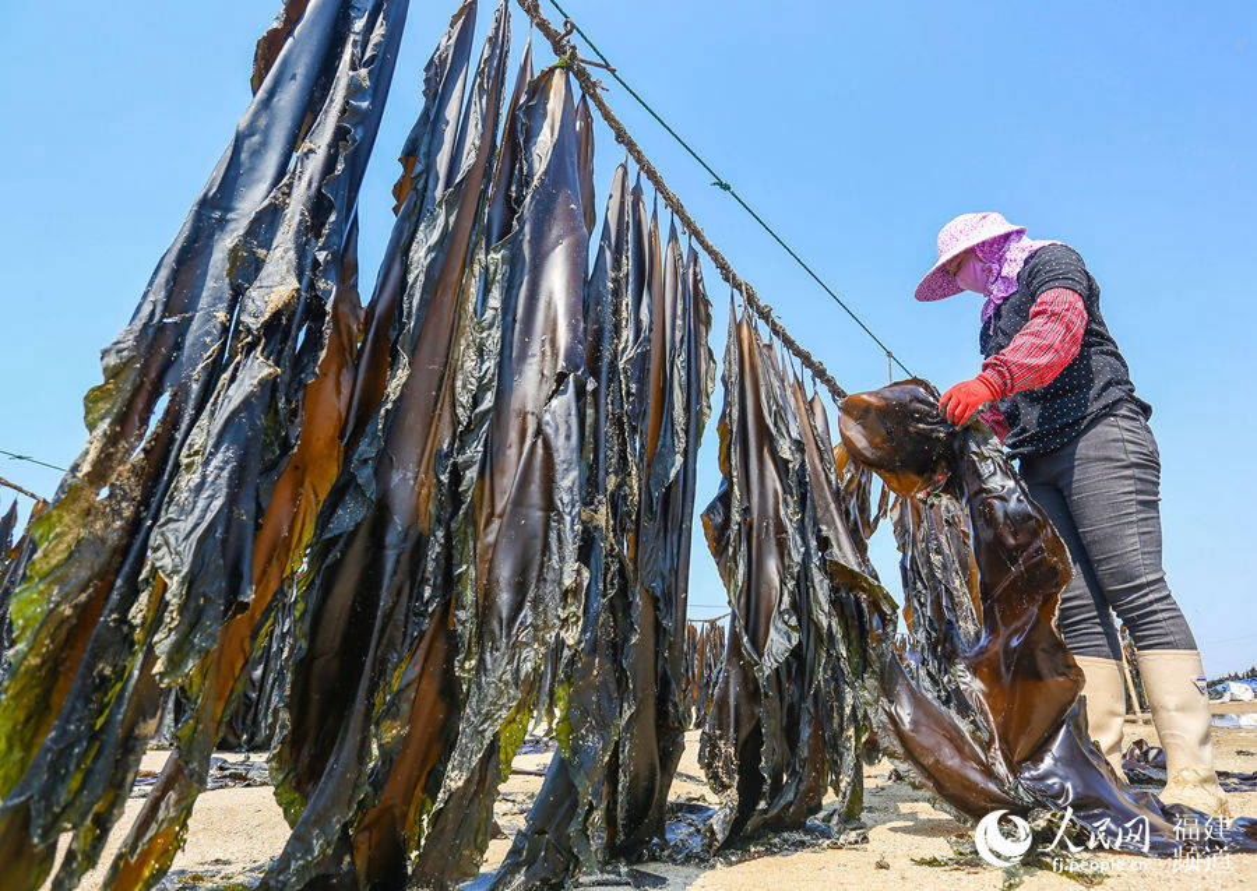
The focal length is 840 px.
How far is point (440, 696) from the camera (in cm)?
139.5
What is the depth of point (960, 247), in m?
2.43
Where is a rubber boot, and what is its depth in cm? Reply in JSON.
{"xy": [1183, 728], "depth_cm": 187.8}
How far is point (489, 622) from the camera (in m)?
1.40
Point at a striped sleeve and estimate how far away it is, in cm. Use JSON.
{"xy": [1041, 344], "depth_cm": 206.2}
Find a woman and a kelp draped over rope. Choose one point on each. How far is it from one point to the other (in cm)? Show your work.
Woman: at (1084, 478), depth ≈ 213.1 cm
Kelp draped over rope: at (782, 605), depth ≈ 204.6 cm
Difference in the image plane ≈ 84.1 cm
Depth difference = 213.1 - 204.6 = 8.5 cm
Total distance = √(difference in the image plane² + depth difference²) = √(84.1² + 8.5²) = 84.5 cm
